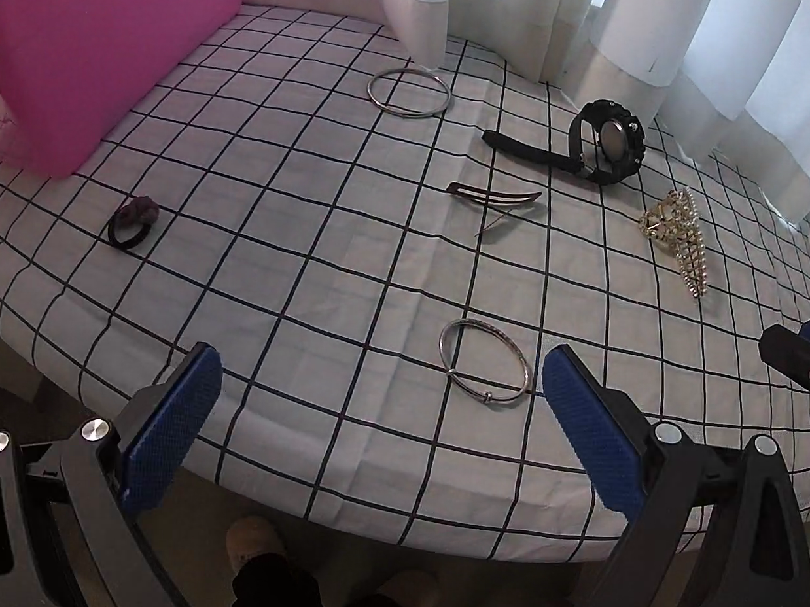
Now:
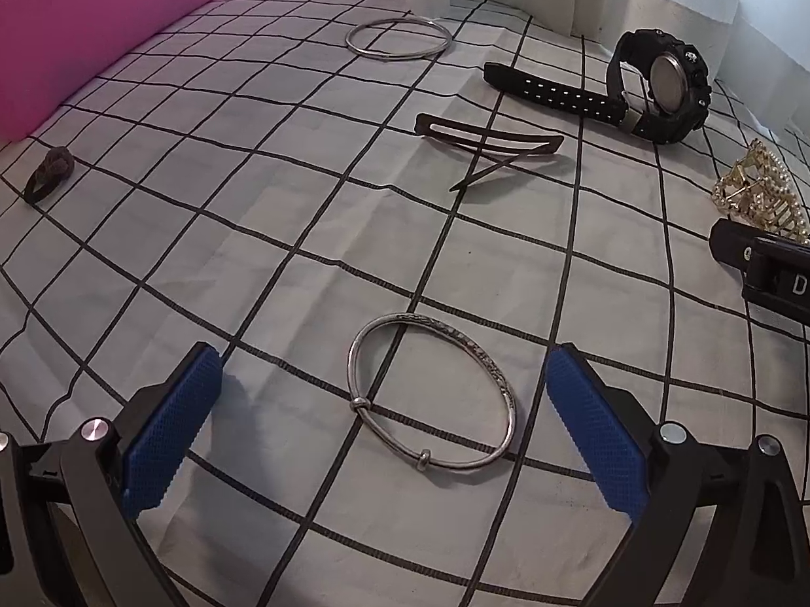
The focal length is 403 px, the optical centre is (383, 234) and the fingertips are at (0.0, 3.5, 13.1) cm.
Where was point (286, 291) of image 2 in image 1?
[390, 311]
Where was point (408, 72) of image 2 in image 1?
[426, 131]
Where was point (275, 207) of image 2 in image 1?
[365, 253]
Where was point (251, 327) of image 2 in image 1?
[374, 336]
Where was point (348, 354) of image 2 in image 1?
[439, 346]
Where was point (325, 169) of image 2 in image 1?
[391, 222]
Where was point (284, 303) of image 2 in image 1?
[392, 319]
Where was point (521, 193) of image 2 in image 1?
[515, 234]
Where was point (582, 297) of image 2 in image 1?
[556, 301]
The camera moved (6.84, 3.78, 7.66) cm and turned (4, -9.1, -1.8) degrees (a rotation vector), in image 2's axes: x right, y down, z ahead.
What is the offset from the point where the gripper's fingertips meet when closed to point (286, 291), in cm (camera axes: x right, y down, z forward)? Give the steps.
In image 1: (390, 311)
Lens distortion: small
Without the rotation = (390, 311) rotated by (-4, 9.1, 1.8) degrees = (452, 343)
Disparity in x = 452 - 286 = 166 px
Pixels from centre = 452 - 383 = 69 px
Depth = (focal length * move right - pixels from centre * move ahead) / disparity = (403 * 6.84 - 69 * 7.66) / 166 = (2756.52 - 528.54) / 166 = 2227.98 / 166 = 13.4 cm
Right of the camera = (x - centre x) * depth / focal length = (286 - 383) * 13.4 / 403 = -3.2 cm
Down from the camera = (y - centre y) * depth / focal length = (291 - 234) * 13.4 / 403 = 1.9 cm
From the fingertips = (right, down, depth) - fingertips = (-3.2, 1.9, 13.4) - (0.0, 3.5, 13.1) = (-3.2, -1.6, 0.3) cm
Between the fingers? maybe
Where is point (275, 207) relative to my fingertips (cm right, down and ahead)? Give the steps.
In image 1: (365, 253)
Lens distortion: small
Without the rotation = (365, 253) rotated by (-4, 9.1, 1.8) degrees = (428, 282)
Disparity in x = 428 - 275 = 153 px
Pixels from centre = 428 - 383 = 45 px
Depth = (focal length * move right - pixels from centre * move ahead) / disparity = (403 * 6.84 - 45 * 7.66) / 153 = (2756.52 - 344.7) / 153 = 2411.82 / 153 = 15.8 cm
Right of the camera = (x - centre x) * depth / focal length = (275 - 383) * 15.8 / 403 = -4.2 cm
Down from the camera = (y - centre y) * depth / focal length = (207 - 234) * 15.8 / 403 = -1.1 cm
From the fingertips = (right, down, depth) - fingertips = (-4.2, -1.1, 15.8) - (0.0, 3.5, 13.1) = (-4.2, -4.6, 2.7) cm
Between the fingers? no
